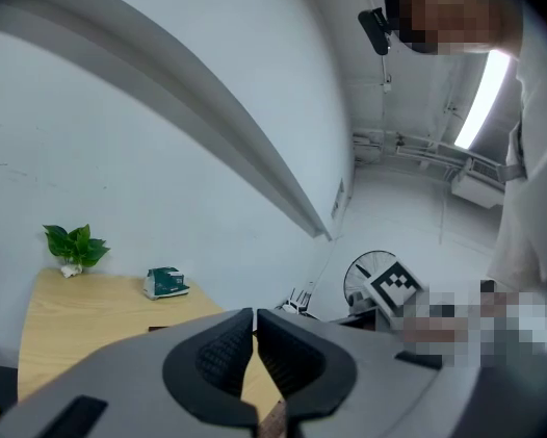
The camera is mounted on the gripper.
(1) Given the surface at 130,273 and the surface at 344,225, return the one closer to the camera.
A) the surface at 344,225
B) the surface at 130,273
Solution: B
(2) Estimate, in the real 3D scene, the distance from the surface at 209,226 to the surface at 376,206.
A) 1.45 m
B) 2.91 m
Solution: B
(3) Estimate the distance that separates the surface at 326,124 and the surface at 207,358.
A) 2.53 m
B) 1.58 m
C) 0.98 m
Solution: B
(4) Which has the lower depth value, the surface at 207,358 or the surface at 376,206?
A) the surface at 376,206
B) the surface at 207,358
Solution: B
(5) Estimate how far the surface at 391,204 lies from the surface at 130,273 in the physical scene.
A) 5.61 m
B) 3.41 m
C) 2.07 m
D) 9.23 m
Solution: B
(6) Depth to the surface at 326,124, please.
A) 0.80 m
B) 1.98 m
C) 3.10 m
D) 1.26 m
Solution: D
